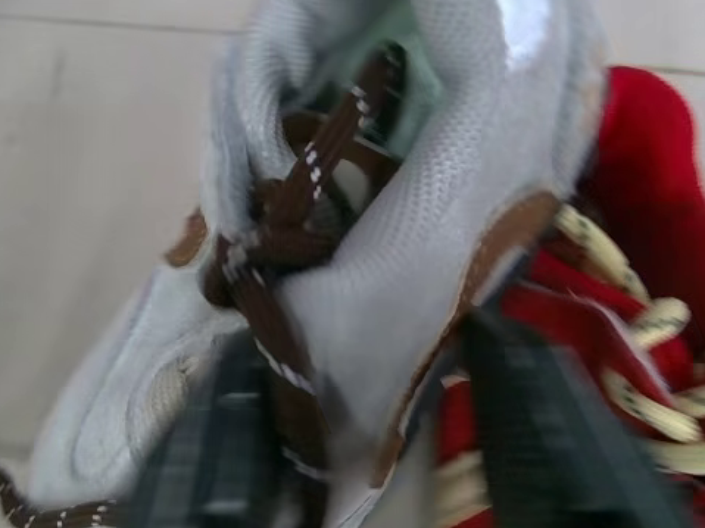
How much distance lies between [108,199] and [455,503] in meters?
0.120

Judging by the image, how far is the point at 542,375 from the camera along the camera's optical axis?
7.4 cm

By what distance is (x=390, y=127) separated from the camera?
0.084m

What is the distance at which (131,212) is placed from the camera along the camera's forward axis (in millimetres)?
158

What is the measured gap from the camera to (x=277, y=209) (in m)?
0.077

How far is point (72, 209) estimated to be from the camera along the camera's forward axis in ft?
0.517

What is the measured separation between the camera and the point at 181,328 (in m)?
0.103

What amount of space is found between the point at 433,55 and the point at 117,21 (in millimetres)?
137

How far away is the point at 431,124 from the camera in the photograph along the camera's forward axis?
0.247 ft

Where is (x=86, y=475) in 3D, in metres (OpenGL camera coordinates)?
(-0.050, -0.040, -0.104)

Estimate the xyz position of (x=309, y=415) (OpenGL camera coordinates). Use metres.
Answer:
(-0.006, -0.020, -0.073)

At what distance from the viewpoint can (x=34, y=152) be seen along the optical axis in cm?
16.3

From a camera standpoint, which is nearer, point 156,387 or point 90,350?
point 156,387

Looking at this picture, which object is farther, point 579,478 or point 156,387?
point 156,387

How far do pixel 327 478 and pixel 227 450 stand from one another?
0.067 ft

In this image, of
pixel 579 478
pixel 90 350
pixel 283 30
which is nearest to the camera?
pixel 579 478

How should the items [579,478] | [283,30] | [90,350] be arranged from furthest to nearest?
[90,350] > [283,30] > [579,478]

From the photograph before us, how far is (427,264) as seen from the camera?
0.075 m

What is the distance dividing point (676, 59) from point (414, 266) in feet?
0.463

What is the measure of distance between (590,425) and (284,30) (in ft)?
0.224

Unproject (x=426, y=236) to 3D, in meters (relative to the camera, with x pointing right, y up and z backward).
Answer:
(0.009, 0.003, -0.074)

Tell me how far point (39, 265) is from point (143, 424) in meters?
0.078
